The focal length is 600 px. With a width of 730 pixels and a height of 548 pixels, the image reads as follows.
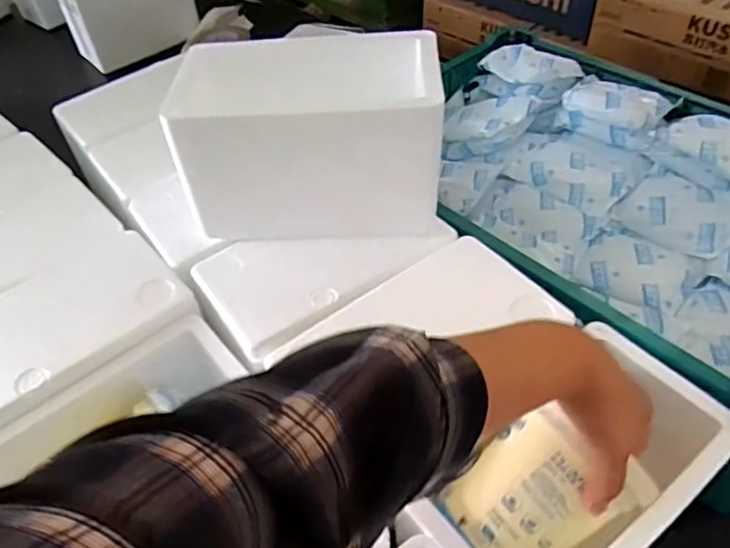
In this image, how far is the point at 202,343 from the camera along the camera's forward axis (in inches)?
22.79

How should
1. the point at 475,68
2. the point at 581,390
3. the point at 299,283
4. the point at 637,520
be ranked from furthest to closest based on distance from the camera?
1. the point at 475,68
2. the point at 299,283
3. the point at 637,520
4. the point at 581,390

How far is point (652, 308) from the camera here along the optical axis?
66.7cm

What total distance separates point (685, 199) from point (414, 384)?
0.569 metres

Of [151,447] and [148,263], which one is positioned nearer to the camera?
[151,447]

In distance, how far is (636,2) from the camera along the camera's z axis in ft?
3.245

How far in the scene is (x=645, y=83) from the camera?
827mm

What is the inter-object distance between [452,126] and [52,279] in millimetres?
582

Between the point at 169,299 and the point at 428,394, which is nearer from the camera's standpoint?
the point at 428,394

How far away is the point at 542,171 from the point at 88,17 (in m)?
0.962

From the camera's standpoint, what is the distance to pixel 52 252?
646 mm

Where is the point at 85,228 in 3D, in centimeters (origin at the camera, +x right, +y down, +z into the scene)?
(-32.3, -5.3, 67.5)

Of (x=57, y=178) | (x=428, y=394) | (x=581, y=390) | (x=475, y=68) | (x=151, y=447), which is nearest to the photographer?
(x=151, y=447)

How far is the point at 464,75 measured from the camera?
0.928 meters

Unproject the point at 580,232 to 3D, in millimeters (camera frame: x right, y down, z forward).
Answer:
(266, -51, 761)

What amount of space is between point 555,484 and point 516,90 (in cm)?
60.5

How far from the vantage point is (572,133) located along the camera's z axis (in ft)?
2.792

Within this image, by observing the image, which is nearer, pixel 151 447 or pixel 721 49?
pixel 151 447

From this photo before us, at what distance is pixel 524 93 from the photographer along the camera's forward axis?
2.866 ft

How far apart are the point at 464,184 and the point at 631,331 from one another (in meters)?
0.332

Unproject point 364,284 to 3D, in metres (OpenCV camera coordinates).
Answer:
(-0.001, 0.010, 0.596)

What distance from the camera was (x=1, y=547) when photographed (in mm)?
168

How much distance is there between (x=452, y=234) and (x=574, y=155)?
0.932ft
